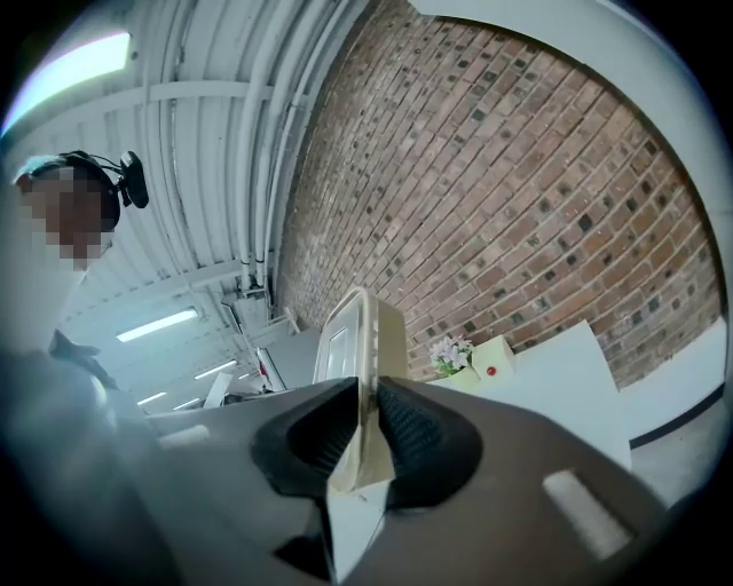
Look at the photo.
Looking at this photo, what's the depth of pixel (415, 140)? Measure in centimetres. Roughly is fine. Reply in plain English.
It's about 54 centimetres away.
Which of the two, pixel (388, 256) or pixel (293, 378), is further from the camera? Reply in plain English.
My answer is pixel (293, 378).
Along the viewing direction, how far away is pixel (310, 361)? Measure in centimetres. Roughly is fine. Reply in plain English.
Somewhere near 136 centimetres.
